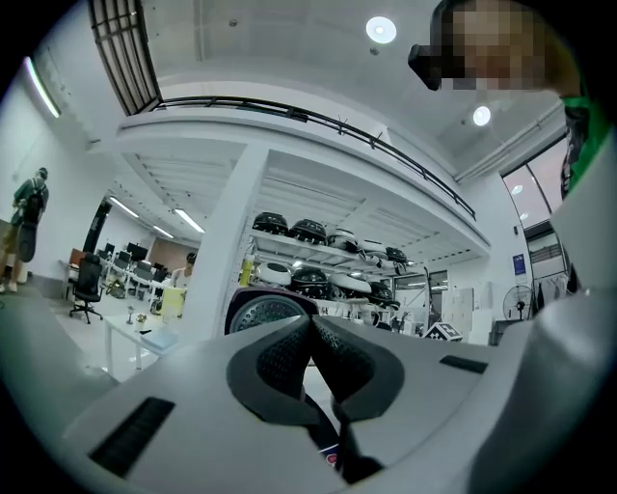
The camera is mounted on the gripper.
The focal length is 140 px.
The depth of point (226, 300) is 0.88 meters.
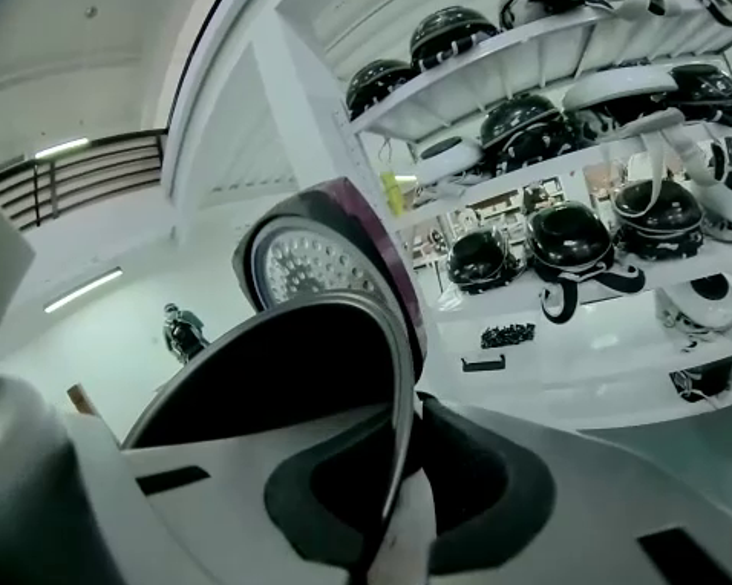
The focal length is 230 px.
The depth of point (372, 259) is 0.20 meters.
